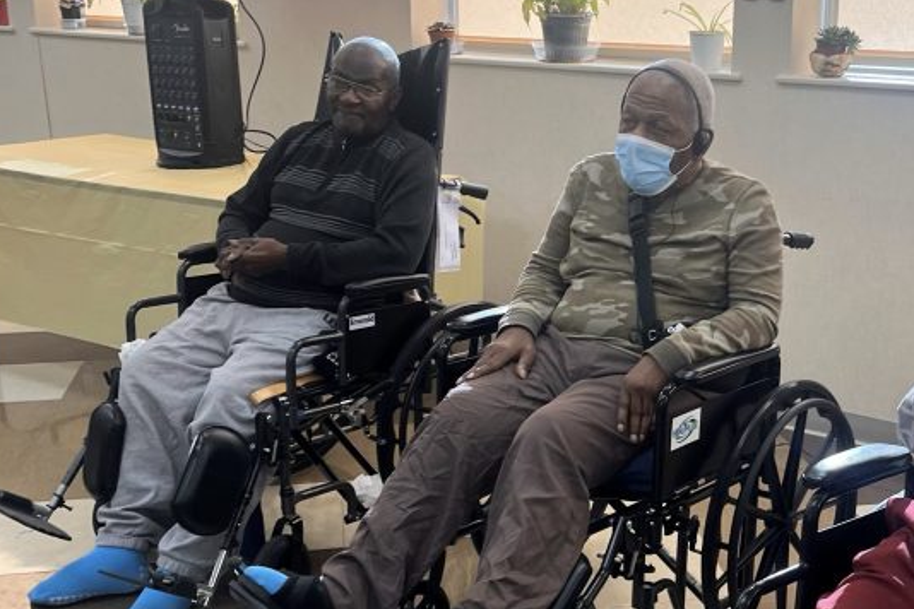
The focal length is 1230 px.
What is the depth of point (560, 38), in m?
4.16
